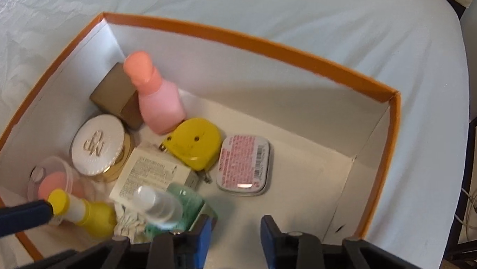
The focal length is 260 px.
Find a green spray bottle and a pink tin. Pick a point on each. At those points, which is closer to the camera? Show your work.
Green spray bottle: at (173, 209), depth ≈ 15.1 cm
Pink tin: at (243, 165), depth ≈ 23.9 cm
Compare the depths: 15.1 < 23.9
Closer to the camera: green spray bottle
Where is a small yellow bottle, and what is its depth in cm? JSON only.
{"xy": [86, 211], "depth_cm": 20.1}
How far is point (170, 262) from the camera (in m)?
0.073
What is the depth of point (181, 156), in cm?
24.7
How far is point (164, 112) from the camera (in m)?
0.248
